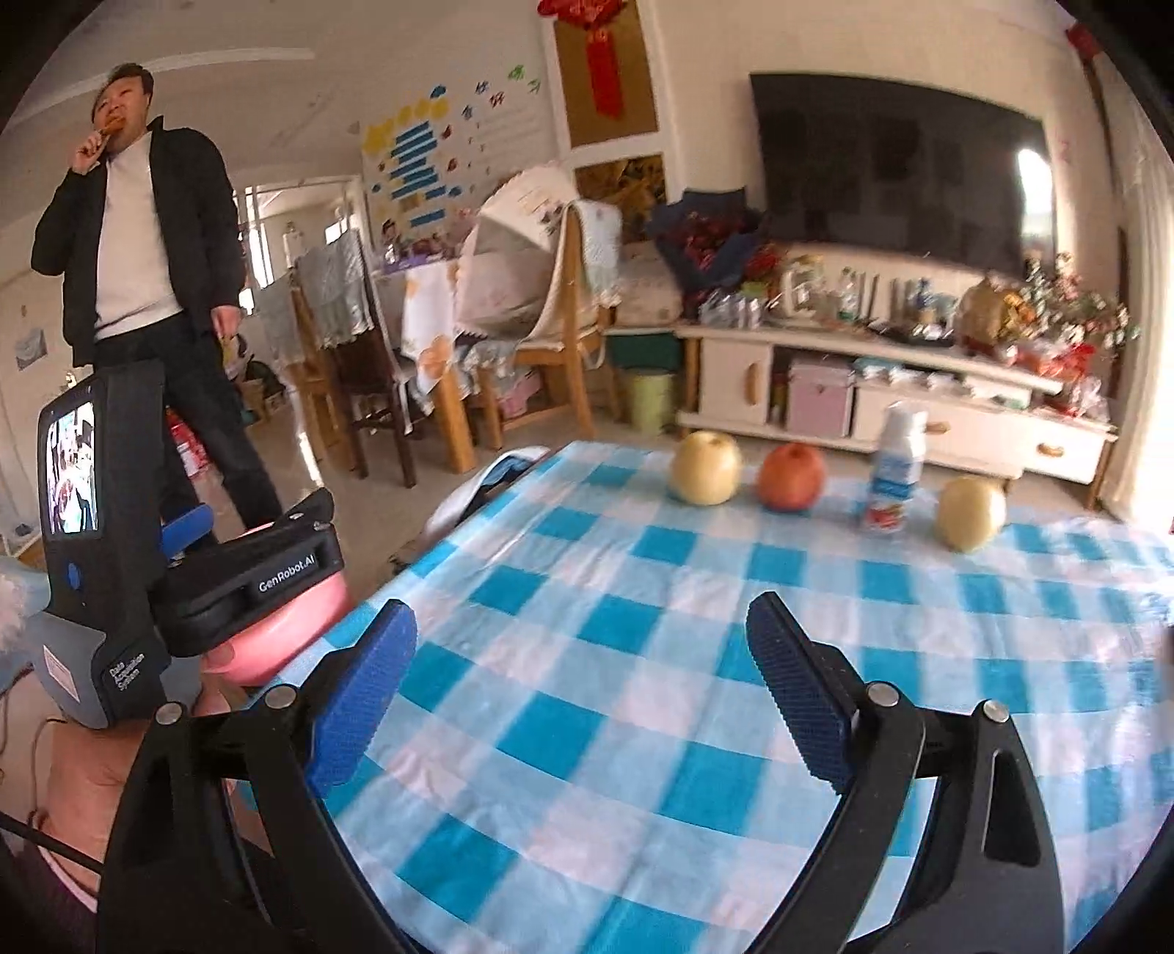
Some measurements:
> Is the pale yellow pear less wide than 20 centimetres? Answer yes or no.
yes
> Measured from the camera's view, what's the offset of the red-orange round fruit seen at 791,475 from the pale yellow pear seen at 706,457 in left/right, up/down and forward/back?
right: 8.6 centimetres, down: 1.9 centimetres, back: 2.5 centimetres
